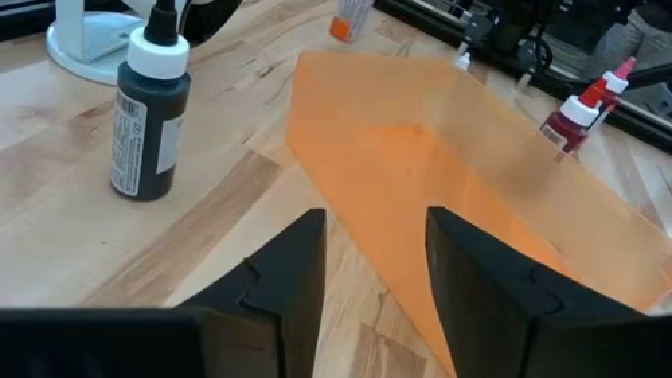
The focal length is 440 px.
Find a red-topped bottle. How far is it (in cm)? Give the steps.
Pixel: (569, 121)
Opposite edges: (566, 101), (592, 122)
Span in pixels = √((592 − 566)² + (122 − 101)²) = 33 px
Actual span ≈ 2.8 cm
Distance from the camera = focal length × actual span / span in pixels = 440 × 2.8 / 33 = 37.3 cm
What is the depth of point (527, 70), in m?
0.69
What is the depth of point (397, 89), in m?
0.41
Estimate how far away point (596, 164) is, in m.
0.54
